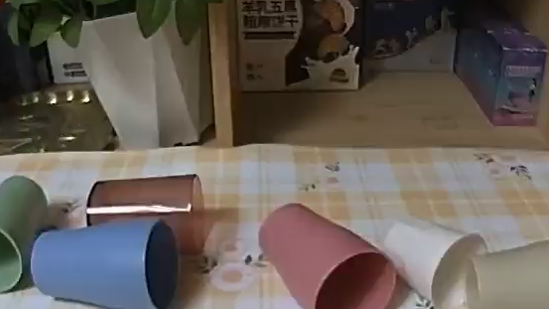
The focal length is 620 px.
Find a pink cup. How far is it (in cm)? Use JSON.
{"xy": [347, 293], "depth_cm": 47.4}
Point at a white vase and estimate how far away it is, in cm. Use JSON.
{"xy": [154, 86], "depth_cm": 66.4}
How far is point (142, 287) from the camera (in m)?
0.430
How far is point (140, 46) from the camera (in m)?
0.624
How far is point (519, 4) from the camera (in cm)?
79.6
